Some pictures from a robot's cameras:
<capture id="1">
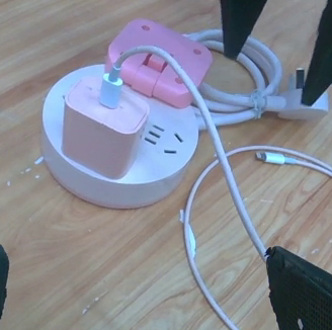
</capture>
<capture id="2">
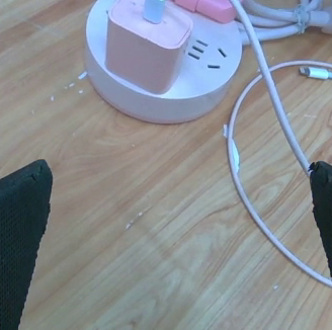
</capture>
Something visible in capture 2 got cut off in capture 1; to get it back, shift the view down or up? Down
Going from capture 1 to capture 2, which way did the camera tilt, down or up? Down
